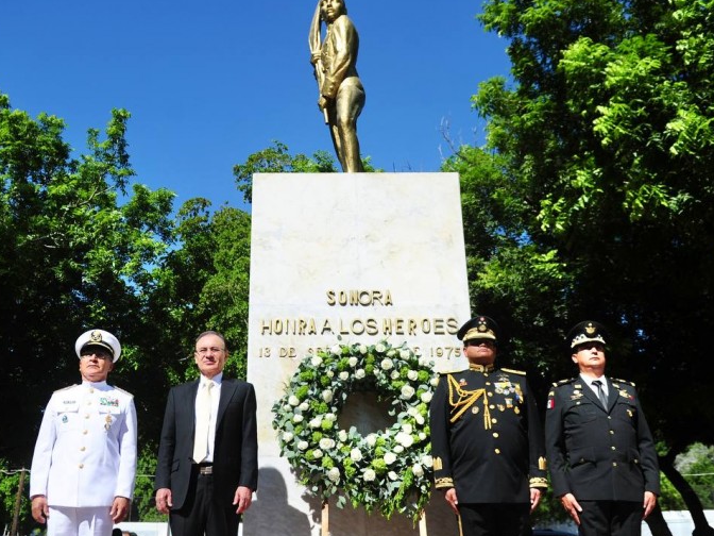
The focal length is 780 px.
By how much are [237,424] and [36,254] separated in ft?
42.4

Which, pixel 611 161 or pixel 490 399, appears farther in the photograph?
pixel 611 161

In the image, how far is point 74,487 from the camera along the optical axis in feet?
14.5

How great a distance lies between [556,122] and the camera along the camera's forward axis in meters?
12.6

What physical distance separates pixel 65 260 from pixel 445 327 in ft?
41.4

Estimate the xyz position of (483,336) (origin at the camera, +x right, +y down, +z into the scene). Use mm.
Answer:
(819, 443, 5060)

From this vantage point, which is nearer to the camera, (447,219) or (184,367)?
(447,219)

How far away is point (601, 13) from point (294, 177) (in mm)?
7030

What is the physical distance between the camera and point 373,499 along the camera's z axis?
5.73 meters

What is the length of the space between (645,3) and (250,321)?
8.81 m

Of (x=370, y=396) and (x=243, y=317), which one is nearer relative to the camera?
(x=370, y=396)

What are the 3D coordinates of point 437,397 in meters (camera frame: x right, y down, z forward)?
(0.52, 0.83, 5.05)

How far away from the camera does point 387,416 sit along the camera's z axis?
21.5ft

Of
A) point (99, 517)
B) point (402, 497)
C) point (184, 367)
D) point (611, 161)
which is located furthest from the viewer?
point (184, 367)

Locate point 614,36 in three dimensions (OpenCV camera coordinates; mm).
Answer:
(4009, -3595, 12246)

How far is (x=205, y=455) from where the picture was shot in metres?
4.97

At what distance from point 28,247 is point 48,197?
2.58 metres

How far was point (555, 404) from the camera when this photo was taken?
16.4 ft

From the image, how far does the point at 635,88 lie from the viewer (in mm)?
9741

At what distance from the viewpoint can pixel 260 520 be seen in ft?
20.4

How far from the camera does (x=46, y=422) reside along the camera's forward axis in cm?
467

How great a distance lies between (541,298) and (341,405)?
28.0 feet

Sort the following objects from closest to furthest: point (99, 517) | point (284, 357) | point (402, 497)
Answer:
point (99, 517) < point (402, 497) < point (284, 357)
